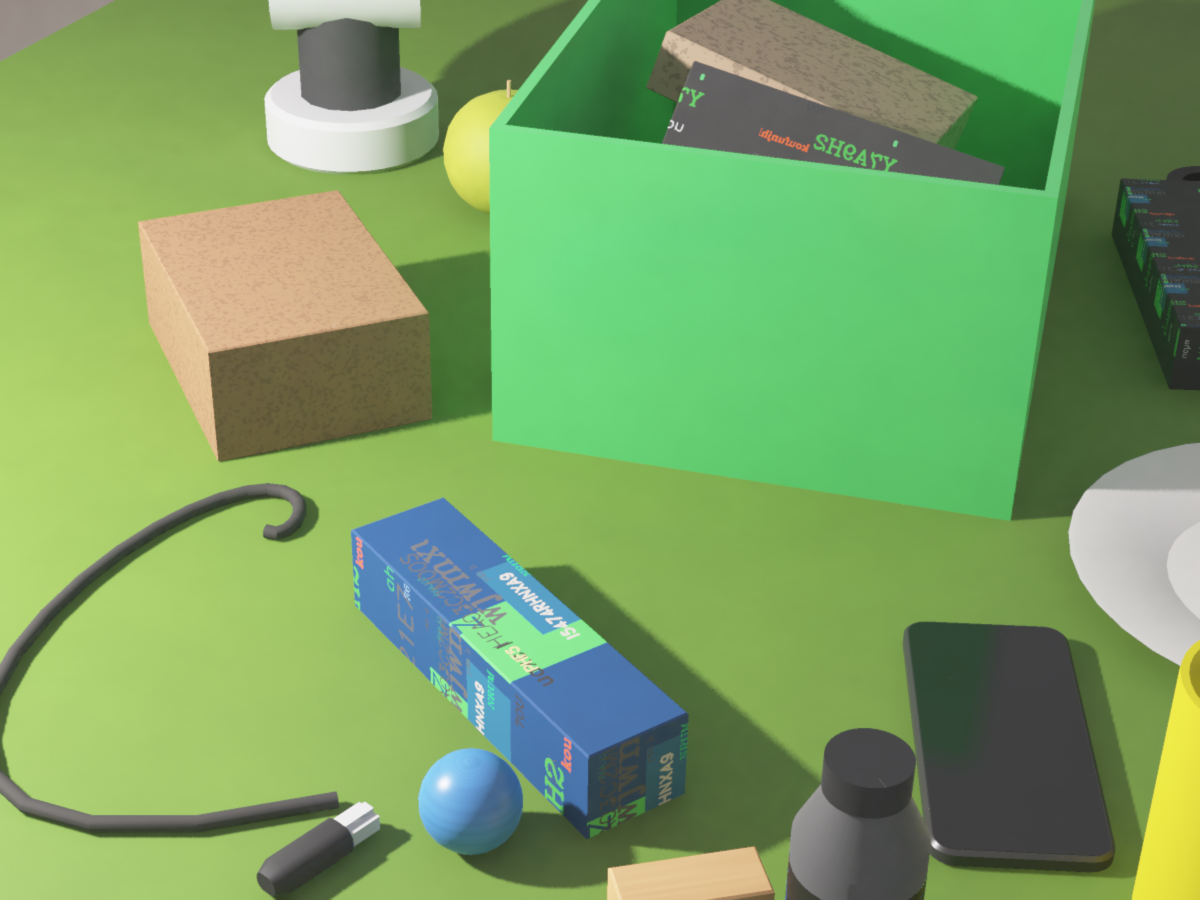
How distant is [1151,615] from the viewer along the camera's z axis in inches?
36.06

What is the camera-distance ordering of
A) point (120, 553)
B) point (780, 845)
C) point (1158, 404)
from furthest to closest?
point (1158, 404)
point (120, 553)
point (780, 845)

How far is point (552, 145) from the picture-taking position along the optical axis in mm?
958

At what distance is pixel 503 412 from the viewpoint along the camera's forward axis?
104.2 centimetres

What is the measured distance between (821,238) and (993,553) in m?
0.170

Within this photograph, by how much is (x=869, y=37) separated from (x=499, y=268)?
1.292ft

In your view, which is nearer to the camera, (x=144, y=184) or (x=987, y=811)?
(x=987, y=811)

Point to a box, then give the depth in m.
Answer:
(285,324), 1.021 m

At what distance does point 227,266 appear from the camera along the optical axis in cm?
107.2

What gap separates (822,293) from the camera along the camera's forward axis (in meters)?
0.962

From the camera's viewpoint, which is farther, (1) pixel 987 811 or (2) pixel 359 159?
(2) pixel 359 159

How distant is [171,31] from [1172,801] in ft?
3.415

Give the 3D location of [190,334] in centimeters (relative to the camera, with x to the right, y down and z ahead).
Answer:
(-20.3, -5.7, 103.2)

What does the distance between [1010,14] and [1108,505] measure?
39.3 centimetres

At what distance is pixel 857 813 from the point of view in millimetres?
672

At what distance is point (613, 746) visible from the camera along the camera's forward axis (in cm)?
78.9

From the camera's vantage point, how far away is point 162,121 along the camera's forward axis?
138.6cm

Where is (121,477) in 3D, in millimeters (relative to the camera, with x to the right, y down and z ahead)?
(-234, 13, 1017)
